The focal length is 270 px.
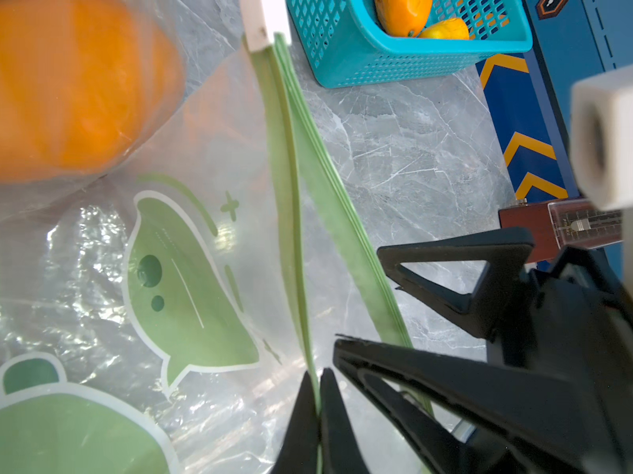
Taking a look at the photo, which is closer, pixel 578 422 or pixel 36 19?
pixel 578 422

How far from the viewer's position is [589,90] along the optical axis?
2.63 inches

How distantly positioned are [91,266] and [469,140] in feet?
1.697

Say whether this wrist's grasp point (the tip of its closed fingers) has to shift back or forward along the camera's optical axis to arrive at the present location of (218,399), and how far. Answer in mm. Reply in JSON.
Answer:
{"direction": "forward", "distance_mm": 102}

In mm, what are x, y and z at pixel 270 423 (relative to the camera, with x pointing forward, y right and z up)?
(213, -37, -138)

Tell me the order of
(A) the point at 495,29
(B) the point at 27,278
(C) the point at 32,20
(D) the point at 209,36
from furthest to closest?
(A) the point at 495,29
(D) the point at 209,36
(B) the point at 27,278
(C) the point at 32,20

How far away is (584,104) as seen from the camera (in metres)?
0.070

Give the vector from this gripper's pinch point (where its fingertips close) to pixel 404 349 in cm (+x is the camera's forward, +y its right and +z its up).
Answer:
(0.3, 3.1, 1.0)

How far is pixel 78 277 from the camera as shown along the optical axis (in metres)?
0.172

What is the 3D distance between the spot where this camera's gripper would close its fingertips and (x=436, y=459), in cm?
5.3

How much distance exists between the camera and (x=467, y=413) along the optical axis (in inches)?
3.22

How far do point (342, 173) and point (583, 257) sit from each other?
0.212 meters

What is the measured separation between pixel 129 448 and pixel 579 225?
56.4 centimetres

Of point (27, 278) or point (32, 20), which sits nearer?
point (32, 20)

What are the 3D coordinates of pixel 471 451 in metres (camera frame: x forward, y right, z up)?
(0.099, 0.058, -0.075)

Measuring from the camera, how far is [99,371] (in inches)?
6.68

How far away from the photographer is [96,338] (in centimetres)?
17.2

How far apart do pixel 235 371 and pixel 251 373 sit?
12 millimetres

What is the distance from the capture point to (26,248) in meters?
0.164

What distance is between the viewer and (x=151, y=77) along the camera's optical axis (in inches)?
5.96

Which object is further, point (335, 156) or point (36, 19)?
point (335, 156)

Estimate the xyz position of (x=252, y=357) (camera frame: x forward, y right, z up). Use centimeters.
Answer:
(21.5, -5.1, -9.0)

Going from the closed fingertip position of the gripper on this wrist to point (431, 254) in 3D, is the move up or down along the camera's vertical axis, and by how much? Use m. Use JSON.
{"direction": "up", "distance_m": 0.040}

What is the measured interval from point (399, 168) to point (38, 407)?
371mm

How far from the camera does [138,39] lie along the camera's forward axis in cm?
14.8

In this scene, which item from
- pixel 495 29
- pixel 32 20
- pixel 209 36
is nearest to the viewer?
pixel 32 20

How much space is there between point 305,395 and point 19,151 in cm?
14.8
